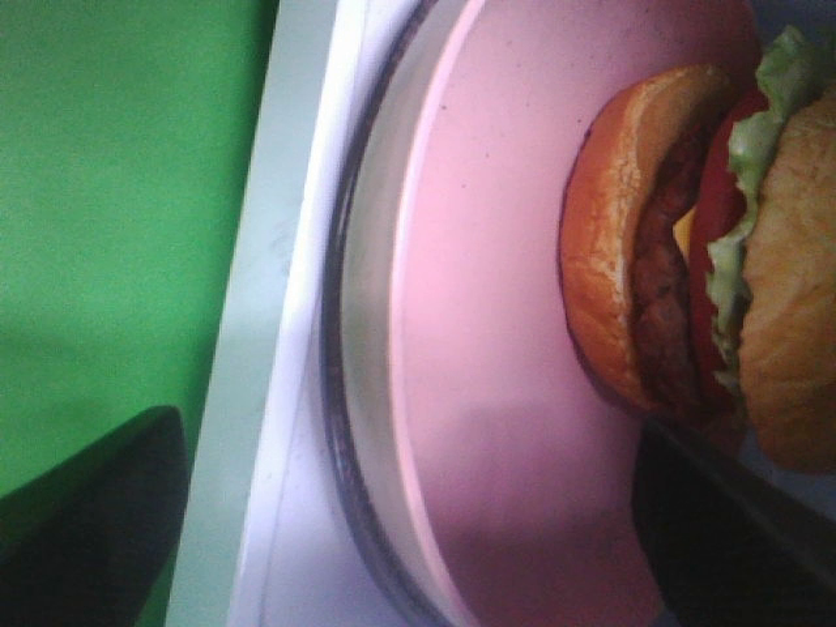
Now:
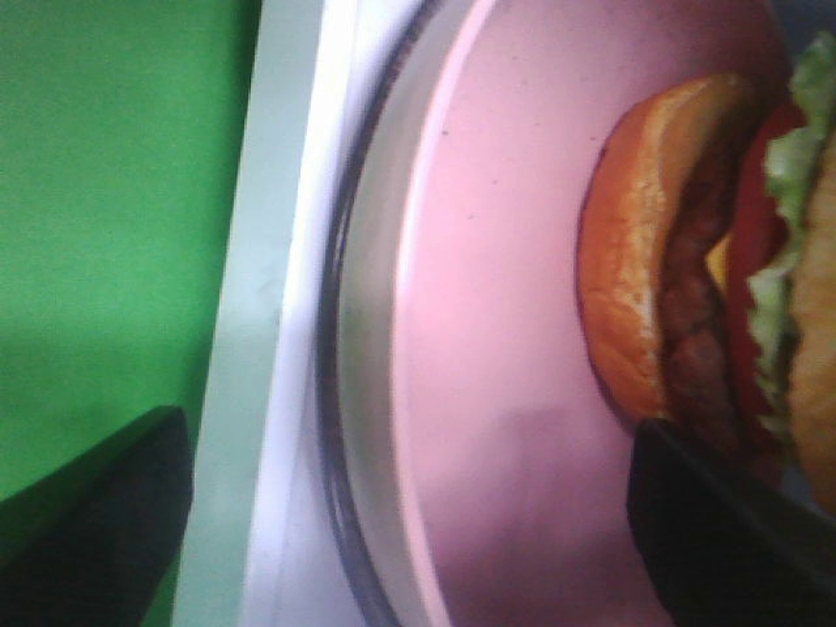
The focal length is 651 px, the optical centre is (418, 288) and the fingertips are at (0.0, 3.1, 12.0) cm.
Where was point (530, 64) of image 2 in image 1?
[524, 48]
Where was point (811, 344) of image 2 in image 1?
[760, 303]
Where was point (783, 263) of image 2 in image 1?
[739, 231]
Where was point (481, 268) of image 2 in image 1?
[470, 233]
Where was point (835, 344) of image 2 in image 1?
[779, 303]
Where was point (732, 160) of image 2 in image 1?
[702, 141]
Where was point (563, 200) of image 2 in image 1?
[549, 176]
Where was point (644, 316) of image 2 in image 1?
[617, 282]
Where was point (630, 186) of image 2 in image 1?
[610, 163]
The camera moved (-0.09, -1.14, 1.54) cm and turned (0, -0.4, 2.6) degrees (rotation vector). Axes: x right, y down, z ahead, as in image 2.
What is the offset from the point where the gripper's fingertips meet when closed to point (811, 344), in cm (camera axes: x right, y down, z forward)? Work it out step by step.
In image 1: (760, 303)
Lens distortion: small
With the camera's turn undone = (760, 303) rotated by (0, 0.4, -2.6) degrees = (766, 287)
Shift in y = 287 − 344 = -57 px
Pixels from centre = 287 − 288 = -1 px
Depth = (focal length × move down − pixels from centre × move ahead) ÷ shift = (651 × (-1.14) − (-1) × 1.54) ÷ (-57) = (-742.14 − (-1.54)) ÷ (-57) = -740.6 ÷ (-57) = 13.0 cm
Right of the camera = (x − centre x) × depth ÷ focal length = (811 − 418) × 13.0 ÷ 651 = 7.8 cm
Down from the camera = (y − centre y) × depth ÷ focal length = (344 − 288) × 13.0 ÷ 651 = 1.1 cm
From the fingertips = (right, down, depth) − fingertips = (7.8, 1.1, 13.0) − (0.0, 3.1, 12.0) = (7.8, -2.0, 1.0) cm
Would closing now pinch that exact spot? no
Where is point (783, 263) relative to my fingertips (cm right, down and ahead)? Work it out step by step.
In image 1: (739, 231)
Lens distortion: small
With the camera's turn undone = (739, 231) rotated by (0, 0.4, -2.6) degrees = (742, 216)
Shift in y = 216 − 263 = -47 px
Pixels from centre = 216 − 288 = -72 px
Depth = (focal length × move down − pixels from centre × move ahead) ÷ shift = (651 × (-1.14) − (-72) × 1.54) ÷ (-47) = (-742.14 − (-110.88)) ÷ (-47) = -631.26 ÷ (-47) = 13.4 cm
Right of the camera = (x − centre x) × depth ÷ focal length = (783 − 418) × 13.4 ÷ 651 = 7.5 cm
Down from the camera = (y − centre y) × depth ÷ focal length = (263 − 288) × 13.4 ÷ 651 = -0.5 cm
From the fingertips = (right, down, depth) − fingertips = (7.5, -0.5, 13.4) − (0.0, 3.1, 12.0) = (7.5, -3.6, 1.4) cm
Would closing now pinch that exact spot? no
